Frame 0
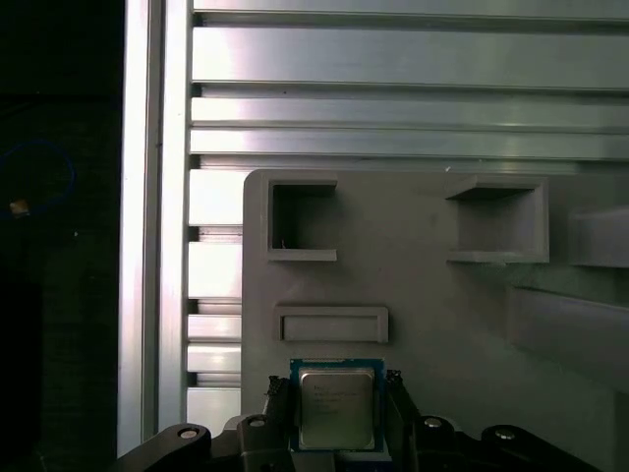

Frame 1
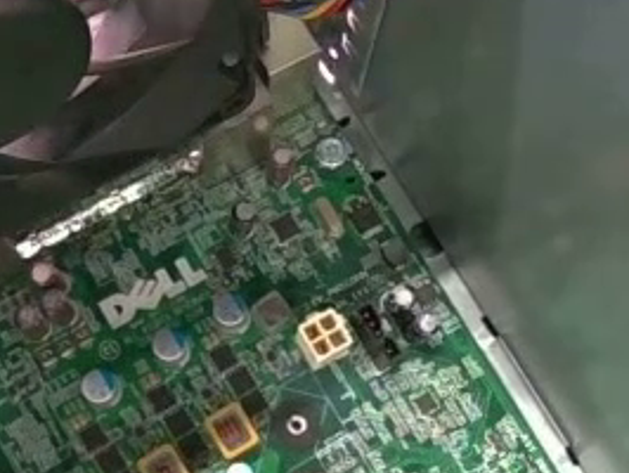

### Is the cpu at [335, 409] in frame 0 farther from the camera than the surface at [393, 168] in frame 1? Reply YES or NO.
NO

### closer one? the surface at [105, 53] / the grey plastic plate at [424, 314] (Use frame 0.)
the grey plastic plate at [424, 314]

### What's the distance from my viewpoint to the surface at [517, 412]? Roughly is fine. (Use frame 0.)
approx. 21 centimeters

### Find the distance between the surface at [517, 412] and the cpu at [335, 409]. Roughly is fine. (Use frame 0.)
approx. 12 centimeters

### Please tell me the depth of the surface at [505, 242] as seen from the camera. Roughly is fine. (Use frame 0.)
approx. 20 centimeters

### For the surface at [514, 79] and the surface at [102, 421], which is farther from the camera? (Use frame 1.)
the surface at [102, 421]

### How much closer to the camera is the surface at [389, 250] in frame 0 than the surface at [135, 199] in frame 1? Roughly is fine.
3 centimeters

